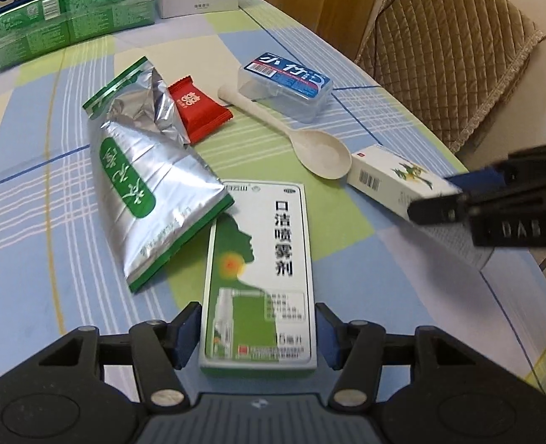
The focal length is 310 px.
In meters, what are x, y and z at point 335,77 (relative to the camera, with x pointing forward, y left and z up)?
(0.342, -0.076, 0.174)

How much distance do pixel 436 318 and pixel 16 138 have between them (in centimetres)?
39.8

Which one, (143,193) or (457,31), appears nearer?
(143,193)

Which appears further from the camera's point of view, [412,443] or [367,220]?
[367,220]

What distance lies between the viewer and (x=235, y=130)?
0.861 ft

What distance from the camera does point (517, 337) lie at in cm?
18.6

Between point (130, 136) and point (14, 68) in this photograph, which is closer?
point (130, 136)

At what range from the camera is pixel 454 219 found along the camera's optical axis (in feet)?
0.518

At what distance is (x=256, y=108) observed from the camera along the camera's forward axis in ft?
0.897

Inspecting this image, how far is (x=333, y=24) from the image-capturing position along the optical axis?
2.503ft

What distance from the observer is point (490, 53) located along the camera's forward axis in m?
0.479

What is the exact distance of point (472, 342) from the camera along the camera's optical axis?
0.587ft

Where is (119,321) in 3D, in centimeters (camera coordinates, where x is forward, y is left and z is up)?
(15.7, 8.8, -5.7)

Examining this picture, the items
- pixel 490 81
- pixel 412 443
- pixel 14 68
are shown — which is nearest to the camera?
pixel 412 443

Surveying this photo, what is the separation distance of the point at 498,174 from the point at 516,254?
4.77 inches

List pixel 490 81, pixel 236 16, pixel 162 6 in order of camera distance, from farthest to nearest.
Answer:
1. pixel 490 81
2. pixel 236 16
3. pixel 162 6

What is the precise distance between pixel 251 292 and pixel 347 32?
0.935m

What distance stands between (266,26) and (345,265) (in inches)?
15.26

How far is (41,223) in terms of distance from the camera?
183 mm

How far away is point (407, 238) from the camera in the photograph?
0.222m

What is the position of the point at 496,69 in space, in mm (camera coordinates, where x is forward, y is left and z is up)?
(481, -482, 329)

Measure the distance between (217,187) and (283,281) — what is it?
0.066 metres

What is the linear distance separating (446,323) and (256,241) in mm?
145
